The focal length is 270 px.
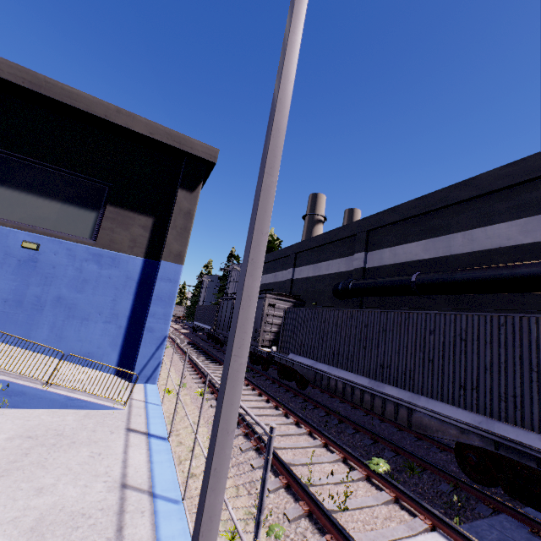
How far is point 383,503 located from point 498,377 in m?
3.80

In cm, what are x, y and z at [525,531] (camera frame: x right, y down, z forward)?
(478, 489, 507)

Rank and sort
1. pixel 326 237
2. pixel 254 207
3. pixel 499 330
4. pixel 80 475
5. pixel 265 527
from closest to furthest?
pixel 254 207 < pixel 265 527 < pixel 80 475 < pixel 499 330 < pixel 326 237

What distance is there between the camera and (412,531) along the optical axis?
15.1ft

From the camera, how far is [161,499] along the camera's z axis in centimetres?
451

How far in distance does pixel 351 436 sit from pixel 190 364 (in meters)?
9.94

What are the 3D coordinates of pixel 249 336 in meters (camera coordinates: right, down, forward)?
(-0.21, 0.66, 2.71)

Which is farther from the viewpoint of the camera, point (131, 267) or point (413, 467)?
point (131, 267)

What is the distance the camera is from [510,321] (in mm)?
6242

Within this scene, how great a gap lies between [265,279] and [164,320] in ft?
66.5

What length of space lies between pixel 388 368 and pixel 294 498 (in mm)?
5184

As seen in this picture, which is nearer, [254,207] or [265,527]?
[254,207]

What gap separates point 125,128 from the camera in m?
11.2

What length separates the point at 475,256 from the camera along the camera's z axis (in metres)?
11.7

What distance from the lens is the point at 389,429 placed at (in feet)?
32.2

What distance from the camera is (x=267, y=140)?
3.13 metres

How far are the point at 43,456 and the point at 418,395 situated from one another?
8.88 meters

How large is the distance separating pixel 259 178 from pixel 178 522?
5.09 m

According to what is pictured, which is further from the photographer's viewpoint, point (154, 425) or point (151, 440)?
point (154, 425)

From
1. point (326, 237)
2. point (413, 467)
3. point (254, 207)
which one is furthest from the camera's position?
point (326, 237)

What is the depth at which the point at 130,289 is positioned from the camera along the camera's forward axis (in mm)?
11438

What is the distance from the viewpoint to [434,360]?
758 centimetres

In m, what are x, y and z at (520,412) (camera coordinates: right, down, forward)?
(5.29, 3.00, 5.73)
